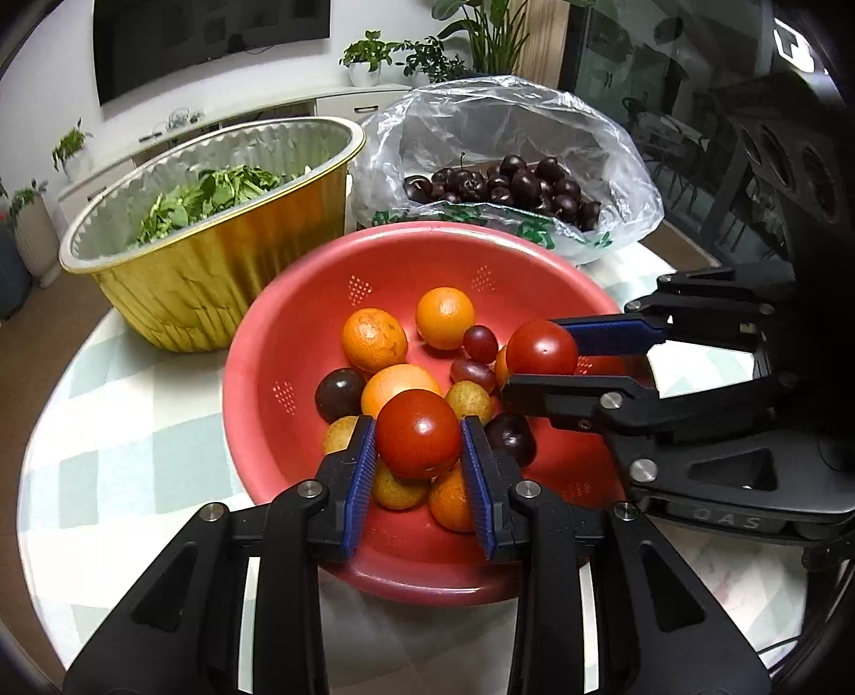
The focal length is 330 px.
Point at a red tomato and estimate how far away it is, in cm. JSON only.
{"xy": [417, 435], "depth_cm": 10.5}
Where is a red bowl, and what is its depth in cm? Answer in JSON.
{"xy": [286, 344], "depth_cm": 14.7}
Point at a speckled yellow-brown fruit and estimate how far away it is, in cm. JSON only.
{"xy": [393, 493], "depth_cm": 12.6}
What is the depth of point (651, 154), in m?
1.617
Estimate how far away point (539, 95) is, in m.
0.207
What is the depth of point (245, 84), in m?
1.192
